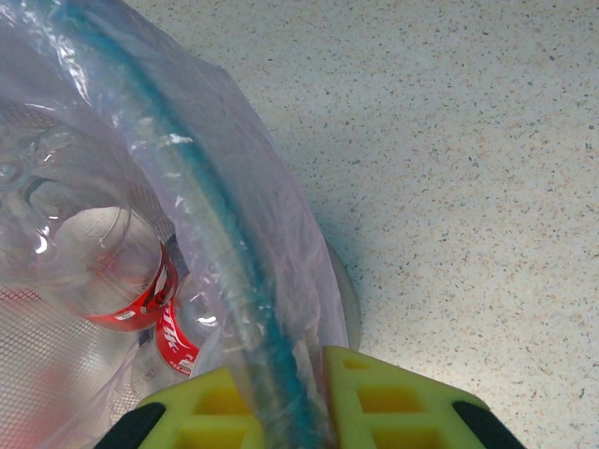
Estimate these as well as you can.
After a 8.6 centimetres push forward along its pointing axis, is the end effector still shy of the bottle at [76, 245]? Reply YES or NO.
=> YES
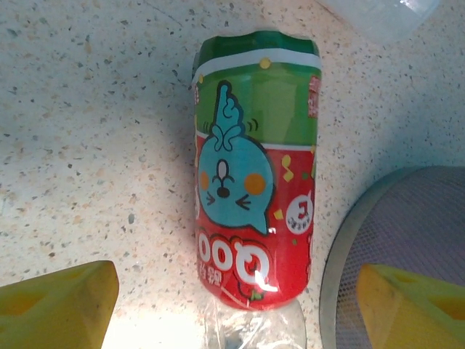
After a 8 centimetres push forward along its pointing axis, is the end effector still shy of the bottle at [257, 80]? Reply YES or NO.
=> NO
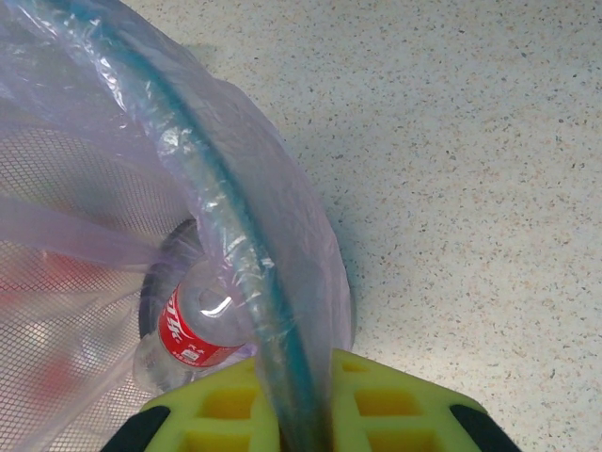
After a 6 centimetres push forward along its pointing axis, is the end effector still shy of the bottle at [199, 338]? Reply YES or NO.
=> YES
